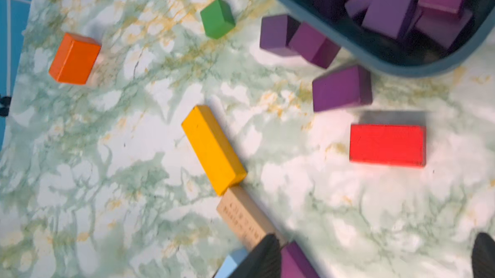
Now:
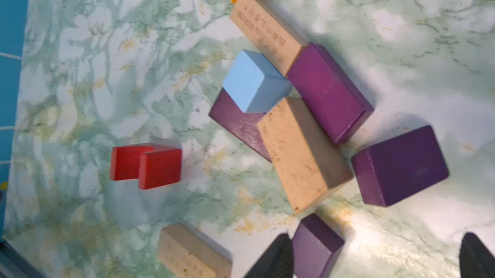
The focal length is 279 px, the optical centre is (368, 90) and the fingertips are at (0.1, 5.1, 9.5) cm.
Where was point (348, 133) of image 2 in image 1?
out of view
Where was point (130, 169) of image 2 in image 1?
out of view
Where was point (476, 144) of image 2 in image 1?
out of view
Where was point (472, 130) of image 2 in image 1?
out of view
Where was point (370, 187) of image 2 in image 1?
out of view
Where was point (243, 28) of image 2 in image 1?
[229, 222]
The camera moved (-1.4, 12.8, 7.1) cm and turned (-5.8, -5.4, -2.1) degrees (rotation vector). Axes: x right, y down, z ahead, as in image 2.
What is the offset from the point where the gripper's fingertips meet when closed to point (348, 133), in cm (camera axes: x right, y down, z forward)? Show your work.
Match in image 1: out of view, so can't triangulate
Depth by eye ≈ 17.3 cm
Right of the camera ≈ -1.2 cm
Down from the camera ≈ 2.5 cm
Offset = (right, down, depth) - fingertips = (-1.2, 2.5, 17.3) - (0.1, 5.1, 9.5) = (-1.3, -2.6, 7.8) cm
If I closed now, would that point be between the fingertips? no
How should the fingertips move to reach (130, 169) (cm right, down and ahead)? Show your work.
Match in image 1: out of view, so can't triangulate
Depth by eye ≈ 25.2 cm
Right of the camera ≈ -21.6 cm
Down from the camera ≈ 6.7 cm
Offset = (right, down, depth) - fingertips = (-21.6, 6.7, 25.2) - (0.1, 5.1, 9.5) = (-21.7, 1.6, 15.7) cm
If I closed now, would that point be between the fingertips? no
